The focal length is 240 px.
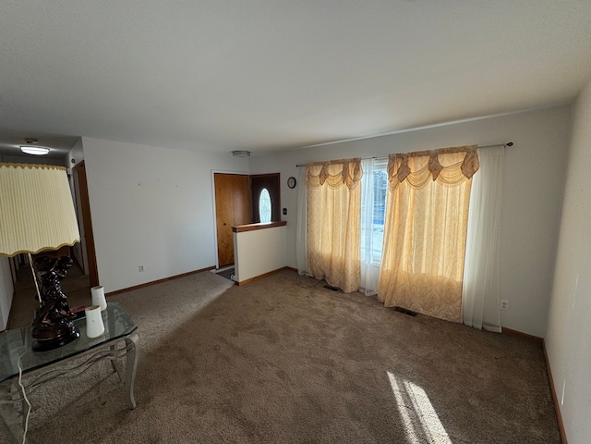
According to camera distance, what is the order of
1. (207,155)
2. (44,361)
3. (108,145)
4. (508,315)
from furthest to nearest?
(207,155) > (108,145) > (508,315) > (44,361)

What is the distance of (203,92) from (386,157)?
235 cm

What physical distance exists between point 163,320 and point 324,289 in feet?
7.28

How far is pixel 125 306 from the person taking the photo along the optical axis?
3.17 meters

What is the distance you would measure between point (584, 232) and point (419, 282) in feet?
5.38

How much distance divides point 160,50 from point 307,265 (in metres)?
3.50

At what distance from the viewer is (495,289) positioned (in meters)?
2.52

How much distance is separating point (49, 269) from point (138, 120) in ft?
5.64

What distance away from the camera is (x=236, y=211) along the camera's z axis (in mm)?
5039

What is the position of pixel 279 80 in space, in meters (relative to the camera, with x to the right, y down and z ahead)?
(-0.11, -0.96, 1.63)

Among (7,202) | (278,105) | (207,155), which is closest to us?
(7,202)

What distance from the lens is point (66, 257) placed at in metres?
1.45

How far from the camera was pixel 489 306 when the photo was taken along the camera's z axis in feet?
8.43

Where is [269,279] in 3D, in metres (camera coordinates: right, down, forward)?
(-0.46, 1.00, 4.14)

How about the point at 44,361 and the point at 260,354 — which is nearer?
the point at 44,361

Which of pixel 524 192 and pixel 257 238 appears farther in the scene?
pixel 257 238

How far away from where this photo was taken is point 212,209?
15.4ft

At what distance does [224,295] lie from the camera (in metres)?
3.52

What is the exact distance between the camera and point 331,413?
1628mm

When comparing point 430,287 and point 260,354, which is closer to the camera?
point 260,354

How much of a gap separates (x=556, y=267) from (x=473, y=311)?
2.77 ft

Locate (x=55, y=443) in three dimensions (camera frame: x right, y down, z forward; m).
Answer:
(-1.45, 1.33, 1.44)

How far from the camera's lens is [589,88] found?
62.3 inches
